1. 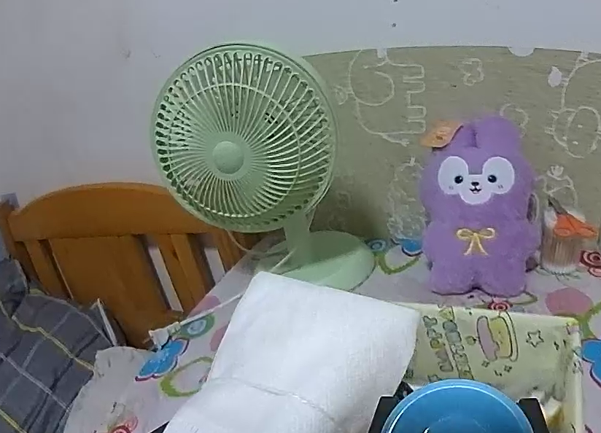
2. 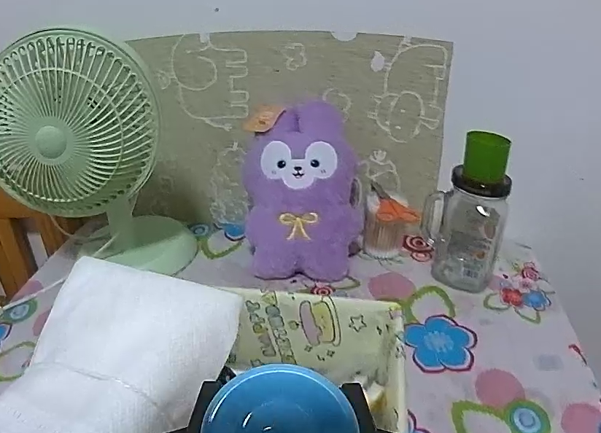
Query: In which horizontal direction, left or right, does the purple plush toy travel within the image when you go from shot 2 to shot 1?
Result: right
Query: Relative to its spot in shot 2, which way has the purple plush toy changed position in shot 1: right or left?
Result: right
